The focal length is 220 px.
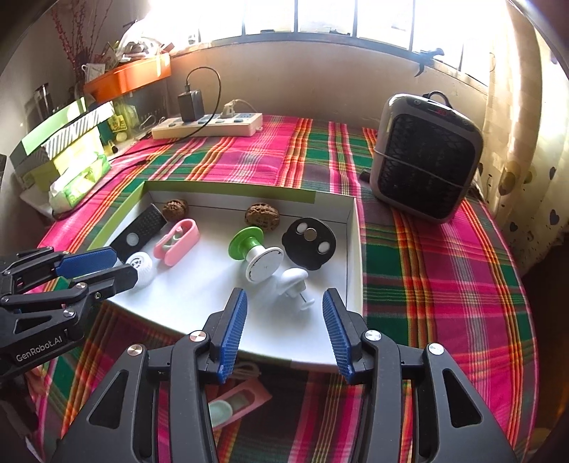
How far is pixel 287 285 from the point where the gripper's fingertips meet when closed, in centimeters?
1.9

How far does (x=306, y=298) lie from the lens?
0.162 meters

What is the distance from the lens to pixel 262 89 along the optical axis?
468 millimetres

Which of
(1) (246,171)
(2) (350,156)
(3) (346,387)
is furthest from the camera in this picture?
(2) (350,156)

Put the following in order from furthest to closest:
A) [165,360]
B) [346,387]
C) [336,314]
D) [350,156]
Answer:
1. [350,156]
2. [346,387]
3. [336,314]
4. [165,360]

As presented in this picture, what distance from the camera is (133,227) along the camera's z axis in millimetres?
179

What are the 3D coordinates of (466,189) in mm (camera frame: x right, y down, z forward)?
(191, -51, 164)

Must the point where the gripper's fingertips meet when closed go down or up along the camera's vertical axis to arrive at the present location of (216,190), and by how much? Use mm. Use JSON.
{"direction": "up", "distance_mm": 86}

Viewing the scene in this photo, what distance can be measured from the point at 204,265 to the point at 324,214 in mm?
123

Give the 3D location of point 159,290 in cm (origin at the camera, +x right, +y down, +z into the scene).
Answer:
(-10.7, 4.5, 16.5)

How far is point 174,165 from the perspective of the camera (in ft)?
1.006

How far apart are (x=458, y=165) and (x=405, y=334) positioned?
0.166 metres

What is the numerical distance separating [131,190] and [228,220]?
19.0 centimetres

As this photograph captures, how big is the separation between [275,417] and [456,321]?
0.170m

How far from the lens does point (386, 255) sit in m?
0.193

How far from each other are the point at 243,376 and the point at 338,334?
75mm

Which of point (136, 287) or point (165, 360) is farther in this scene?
point (136, 287)

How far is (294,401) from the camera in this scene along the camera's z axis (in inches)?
4.50

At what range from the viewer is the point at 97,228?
0.219m

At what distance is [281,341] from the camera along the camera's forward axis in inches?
5.56

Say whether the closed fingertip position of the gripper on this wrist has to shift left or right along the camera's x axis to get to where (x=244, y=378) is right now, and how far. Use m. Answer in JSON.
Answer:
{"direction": "left", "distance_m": 0.026}

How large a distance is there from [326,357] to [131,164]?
1.419 feet

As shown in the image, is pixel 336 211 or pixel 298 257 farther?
pixel 336 211

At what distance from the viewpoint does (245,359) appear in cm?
12.5

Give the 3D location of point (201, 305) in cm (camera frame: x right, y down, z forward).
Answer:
(-6.4, 5.2, 15.9)

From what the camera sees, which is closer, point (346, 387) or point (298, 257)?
point (346, 387)

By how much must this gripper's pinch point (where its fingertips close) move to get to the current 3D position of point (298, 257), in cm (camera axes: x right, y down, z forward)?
(1.2, -2.2, 4.9)
